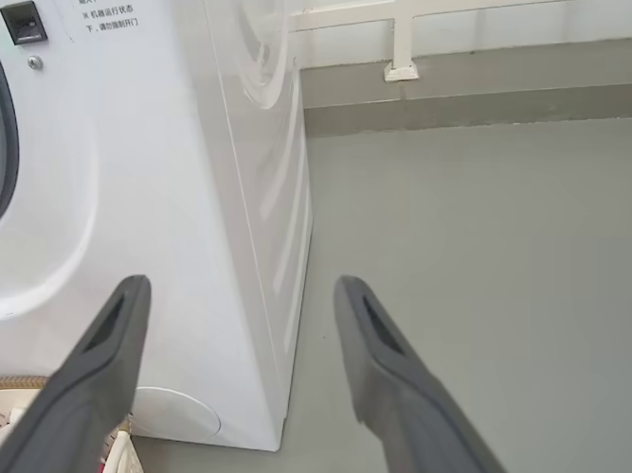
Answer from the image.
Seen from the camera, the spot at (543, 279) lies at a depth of 29.9 in.
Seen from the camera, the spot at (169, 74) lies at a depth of 10.0 in.
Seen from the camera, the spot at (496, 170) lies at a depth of 39.8 in.
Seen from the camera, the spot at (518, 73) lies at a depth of 46.9 in.
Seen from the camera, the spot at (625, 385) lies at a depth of 24.1 in.
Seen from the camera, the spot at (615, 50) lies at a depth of 49.3 in.
